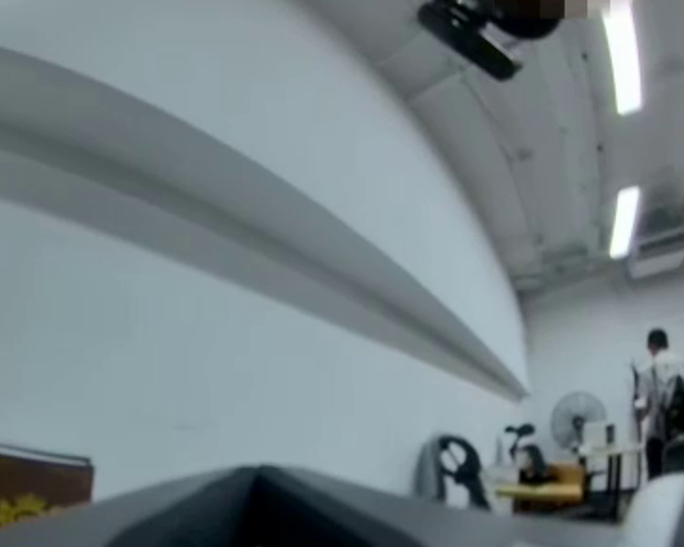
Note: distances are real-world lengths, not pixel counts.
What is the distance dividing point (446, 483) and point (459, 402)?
23.15 inches

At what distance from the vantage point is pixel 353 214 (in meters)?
0.66

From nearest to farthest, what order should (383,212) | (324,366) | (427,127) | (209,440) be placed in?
(209,440) → (324,366) → (383,212) → (427,127)

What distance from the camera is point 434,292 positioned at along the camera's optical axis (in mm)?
950

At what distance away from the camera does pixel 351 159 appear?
77.1cm

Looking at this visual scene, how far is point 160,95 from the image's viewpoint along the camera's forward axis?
0.34m

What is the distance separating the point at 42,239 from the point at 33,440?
289mm

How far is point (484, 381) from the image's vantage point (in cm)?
194.7

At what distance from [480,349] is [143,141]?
5.519ft

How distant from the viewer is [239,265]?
0.55 meters

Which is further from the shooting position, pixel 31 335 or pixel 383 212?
pixel 383 212

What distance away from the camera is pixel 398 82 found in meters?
1.82

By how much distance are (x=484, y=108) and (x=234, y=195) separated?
217.2cm

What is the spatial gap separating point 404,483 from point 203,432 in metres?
0.75

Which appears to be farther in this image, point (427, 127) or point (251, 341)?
point (427, 127)

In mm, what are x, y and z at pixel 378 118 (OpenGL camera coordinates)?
(170, 637, -1176)

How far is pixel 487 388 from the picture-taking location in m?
2.01

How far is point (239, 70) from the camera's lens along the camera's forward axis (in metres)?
0.53

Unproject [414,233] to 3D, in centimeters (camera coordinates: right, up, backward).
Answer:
(23.2, 12.8, -96.0)

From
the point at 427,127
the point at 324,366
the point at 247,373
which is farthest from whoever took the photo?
the point at 427,127

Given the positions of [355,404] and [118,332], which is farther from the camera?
[355,404]

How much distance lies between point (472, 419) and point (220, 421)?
1616mm

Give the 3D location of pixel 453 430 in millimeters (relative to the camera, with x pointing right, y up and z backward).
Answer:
(569, -712, -1259)
